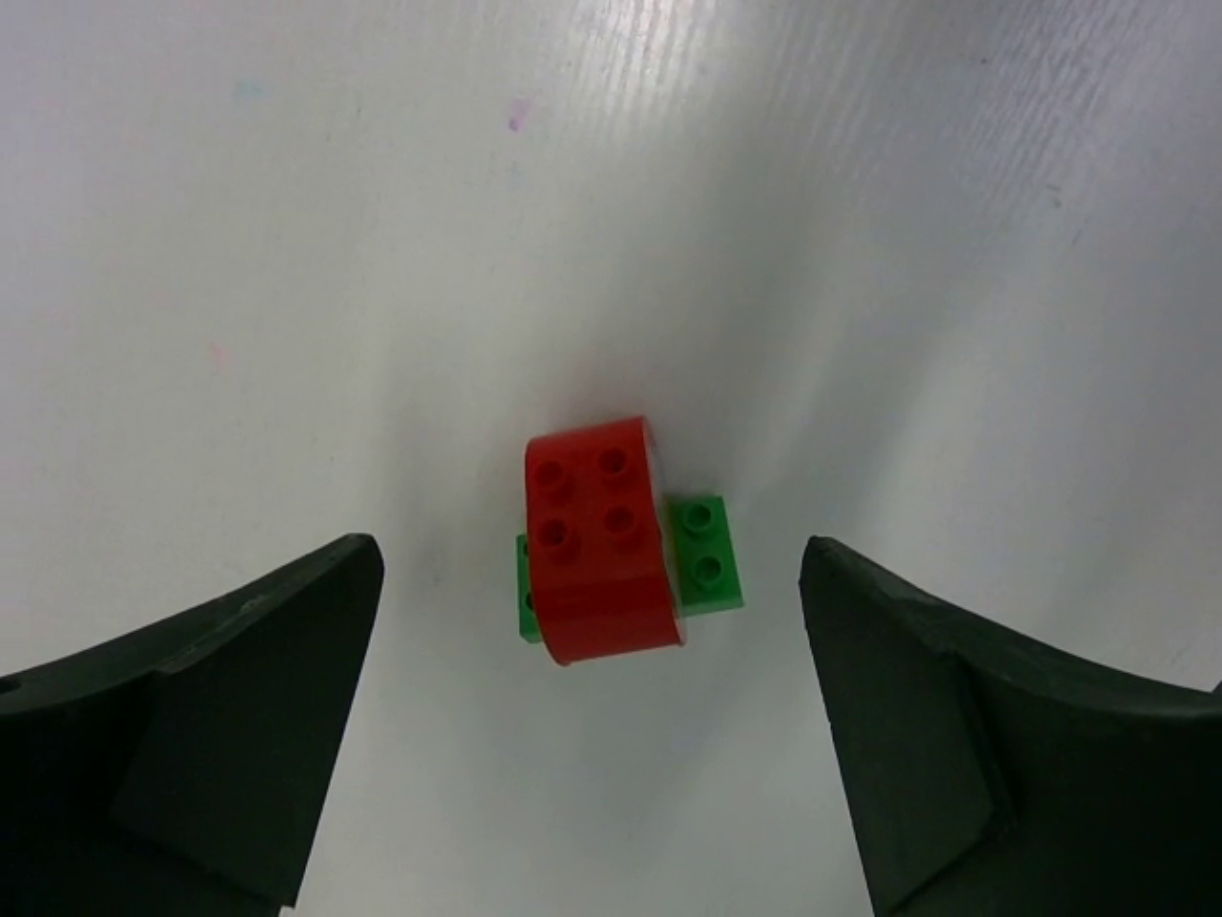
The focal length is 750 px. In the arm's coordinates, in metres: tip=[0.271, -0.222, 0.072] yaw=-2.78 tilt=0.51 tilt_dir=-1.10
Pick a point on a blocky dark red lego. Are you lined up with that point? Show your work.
Blocky dark red lego: at (596, 543)
Where the gripper would land: (600, 487)
Offset right in the picture ≈ 0.000 m
Offset up in the picture ≈ -0.011 m
Picture right, in the arm's axes = (cos(yaw), sin(yaw)) = (cos(-2.78), sin(-2.78)) = (-0.935, -0.354)
Picture up, in the arm's axes = (-sin(yaw), cos(yaw)) = (0.354, -0.935)
Move = offset right × picture right + offset up × picture up = 0.000 × (-0.935, -0.354) + (-0.011) × (0.354, -0.935) = (-0.004, 0.010) m
Goal = tip + move = (0.271, -0.222) + (-0.004, 0.010) = (0.267, -0.212) m
Length of the move = √((-0.004)² + 0.010²) = 0.011 m
Lined up (within 0.02 m)? 0.011 < 0.02, so yes
